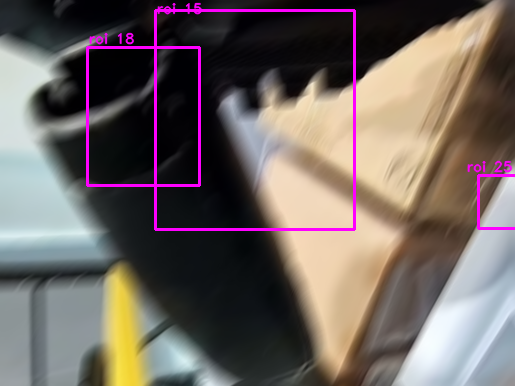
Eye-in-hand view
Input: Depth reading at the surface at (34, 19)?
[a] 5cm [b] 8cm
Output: a
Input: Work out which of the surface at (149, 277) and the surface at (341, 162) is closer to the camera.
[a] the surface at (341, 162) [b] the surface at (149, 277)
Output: b
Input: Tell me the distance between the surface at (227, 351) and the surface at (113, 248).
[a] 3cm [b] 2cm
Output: a
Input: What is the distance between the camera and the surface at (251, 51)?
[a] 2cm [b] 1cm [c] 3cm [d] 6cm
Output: d
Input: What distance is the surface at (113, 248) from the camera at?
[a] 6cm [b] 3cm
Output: a
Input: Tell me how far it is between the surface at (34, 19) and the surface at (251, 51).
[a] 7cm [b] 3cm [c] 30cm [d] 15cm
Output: b
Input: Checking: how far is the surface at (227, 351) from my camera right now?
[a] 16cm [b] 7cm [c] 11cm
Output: b
